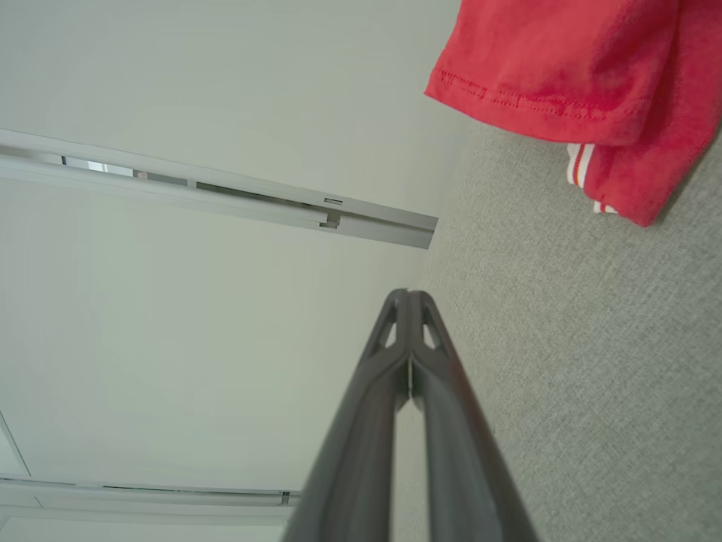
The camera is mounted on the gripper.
Can you estimate how far the spot at (120, 177) is from the garment seen at (593, 83) (inches)? Roughly is fine.
Answer:
21 in
Work out how far the spot at (120, 177) is from the camera's viewpoint. Answer in inches. Roughly is fine.
Answer:
19 in
What depth does the camera see the garment seen at (593, 83) at (inches)? Roughly is fine.
Answer:
5 in
Where along the depth axis is the spot at (204, 102), counting from the camera (inches)? Roughly is fine.
Answer:
18 in
Need the closer of the spot at (565, 361) and the spot at (659, 52) to the camera.
Answer:
the spot at (659, 52)
Estimate the distance that separates the spot at (659, 52) and the spot at (533, 43). Answer in inches. Roughly is fine.
Answer:
2 in
